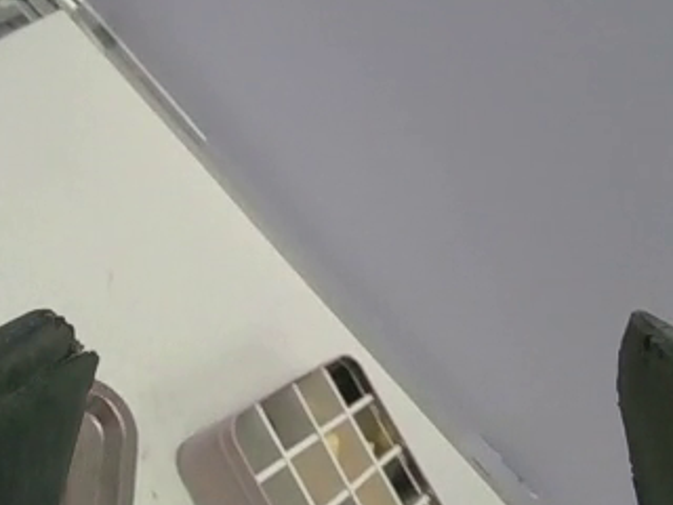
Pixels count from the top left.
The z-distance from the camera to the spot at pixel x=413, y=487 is 0.744 m.
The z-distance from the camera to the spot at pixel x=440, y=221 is 0.838 m.
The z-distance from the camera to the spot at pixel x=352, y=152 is 0.832 m.
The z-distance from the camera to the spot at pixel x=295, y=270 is 0.869 m.
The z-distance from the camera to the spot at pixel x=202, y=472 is 0.628 m.
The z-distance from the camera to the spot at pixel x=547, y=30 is 0.721 m.
